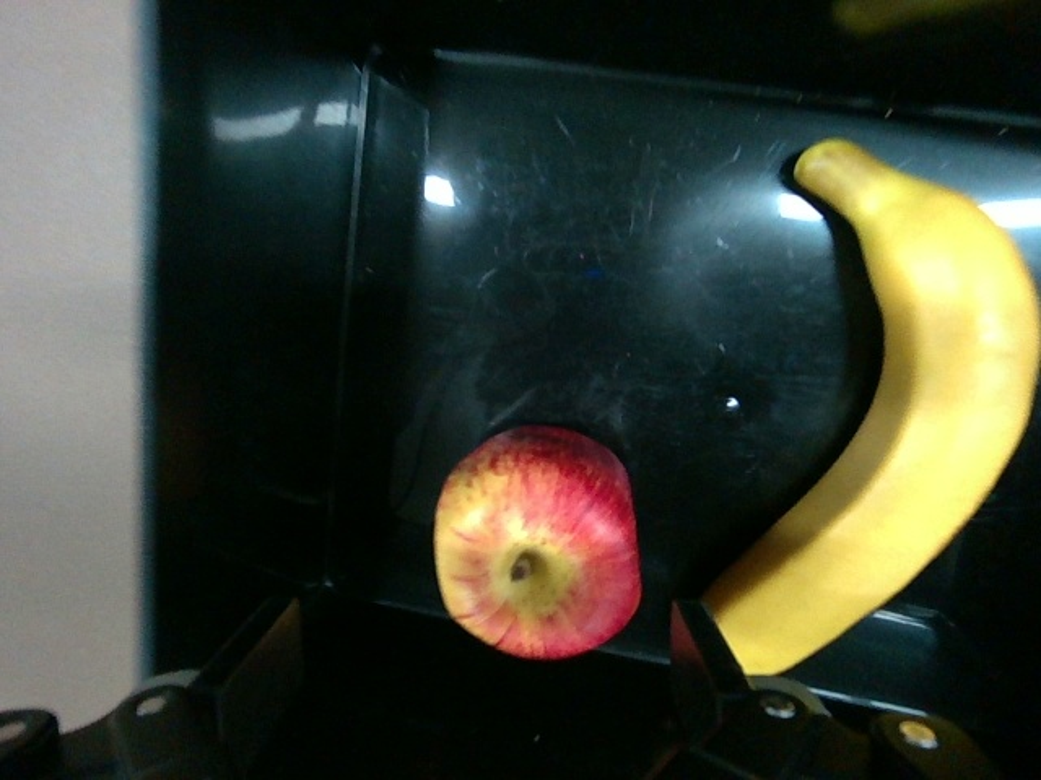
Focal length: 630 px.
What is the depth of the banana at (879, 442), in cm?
20.0
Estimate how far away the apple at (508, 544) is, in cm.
18.8
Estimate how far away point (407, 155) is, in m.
0.226
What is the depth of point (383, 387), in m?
0.245
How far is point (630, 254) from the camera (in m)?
0.223
